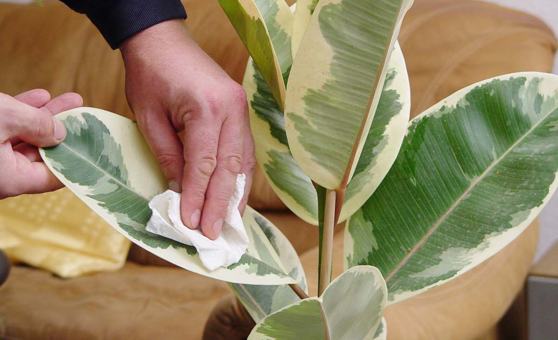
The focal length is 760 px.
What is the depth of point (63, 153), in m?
0.532
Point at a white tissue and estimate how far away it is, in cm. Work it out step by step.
Pixel: (195, 237)
Edges: (149, 206), (248, 243)
Span in pixels = sqrt((248 - 149)**2 + (243 - 206)**2) = 106 px
Actual span ~ 7.4 cm
Depth = focal length * actual span / span in pixels = 760 * 7.4 / 106 = 53.1 cm
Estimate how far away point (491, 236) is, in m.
0.538
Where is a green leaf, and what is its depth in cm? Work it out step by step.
Pixel: (131, 186)
Edges: (58, 116), (295, 282)
Span in pixels = sqrt((295 - 58)**2 + (282 - 116)**2) = 289 px
Actual span ~ 20.5 cm
Depth = focal length * actual span / span in pixels = 760 * 20.5 / 289 = 53.9 cm
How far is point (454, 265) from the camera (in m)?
0.542
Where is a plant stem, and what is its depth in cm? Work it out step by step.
Pixel: (327, 242)
Edges: (321, 295), (331, 190)
Span in pixels = sqrt((331 - 321)**2 + (295 - 190)**2) = 105 px
Actual span ~ 7.7 cm
Depth = focal length * actual span / span in pixels = 760 * 7.7 / 105 = 55.7 cm
